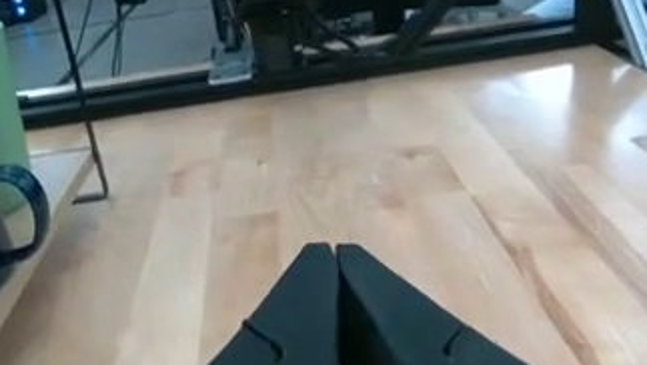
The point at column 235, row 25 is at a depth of 29.2 inches.
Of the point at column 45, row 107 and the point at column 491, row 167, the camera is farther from the point at column 45, row 107.
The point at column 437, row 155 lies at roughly 21.3 inches from the camera.
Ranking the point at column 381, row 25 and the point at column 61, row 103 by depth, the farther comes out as the point at column 381, row 25.
